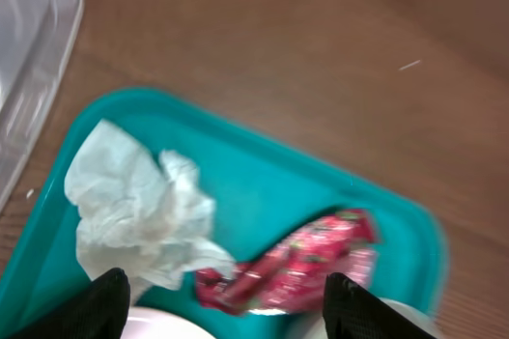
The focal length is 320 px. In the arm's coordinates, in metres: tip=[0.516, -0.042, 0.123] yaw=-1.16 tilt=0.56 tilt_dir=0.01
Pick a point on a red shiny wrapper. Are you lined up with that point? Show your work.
Red shiny wrapper: pixel (275, 286)
Spot straight below the gripper: (187, 238)
Gap right in the image ≈ 0.060 m
Gap up in the image ≈ -0.035 m
Image right, in the arm's axes = (cos(yaw), sin(yaw)) = (cos(-1.16), sin(-1.16)) = (0.399, -0.917)
Image up, in the arm's axes = (-sin(yaw), cos(yaw)) = (0.917, 0.399)
Move = gap right × image right + gap up × image up = 0.060 × (0.399, -0.917) + (-0.035) × (0.917, 0.399) = (-0.008, -0.069) m
New position = tip + move = (0.516, -0.042) + (-0.008, -0.069) = (0.508, -0.111) m
Length of the move = √((-0.008)² + (-0.069)²) = 0.069 m
Lined up (within 0.02 m)? 0.069 ≥ 0.02, so no
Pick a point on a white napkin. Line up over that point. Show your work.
White napkin: pixel (146, 211)
Spot straight below the gripper: (187, 238)
Gap right in the image ≈ -0.025 m
Gap up in the image ≈ 0.016 m
Image right, in the arm's axes = (cos(yaw), sin(yaw)) = (cos(-1.16), sin(-1.16)) = (0.399, -0.917)
Image up, in the arm's axes = (-sin(yaw), cos(yaw)) = (0.917, 0.399)
Move = gap right × image right + gap up × image up = -0.025 × (0.399, -0.917) + 0.016 × (0.917, 0.399) = (0.005, 0.029) m
New position = tip + move = (0.516, -0.042) + (0.005, 0.029) = (0.521, -0.013) m
Length of the move = √(0.005² + 0.029²) = 0.029 m
Lined up to begin with (within 0.02 m)? 0.029 ≥ 0.02, so no
